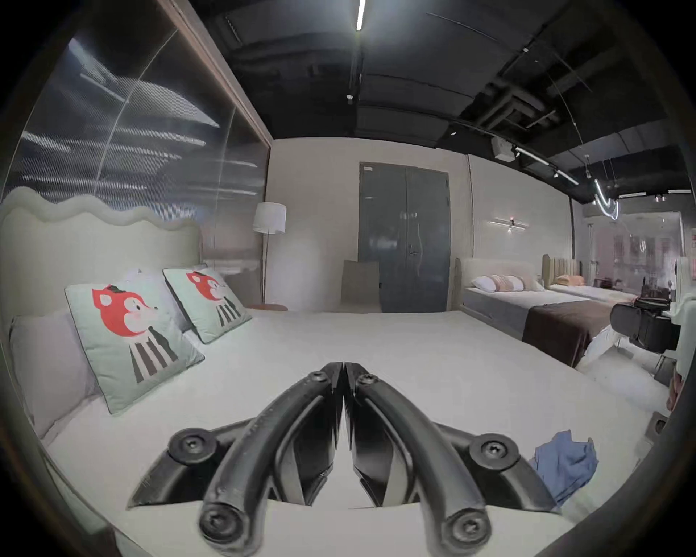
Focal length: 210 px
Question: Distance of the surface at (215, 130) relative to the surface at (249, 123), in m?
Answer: Close to 0.835 metres.

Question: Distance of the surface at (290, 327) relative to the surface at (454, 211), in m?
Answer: Close to 3.014 metres.

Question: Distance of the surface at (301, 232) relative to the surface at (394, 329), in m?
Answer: Close to 2.150 metres.

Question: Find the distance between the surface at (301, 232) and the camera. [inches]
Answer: Looks like 109.2 inches.

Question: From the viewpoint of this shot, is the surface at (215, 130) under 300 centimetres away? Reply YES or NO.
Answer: YES

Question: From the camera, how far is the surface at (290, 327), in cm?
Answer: The depth is 103.0 centimetres.

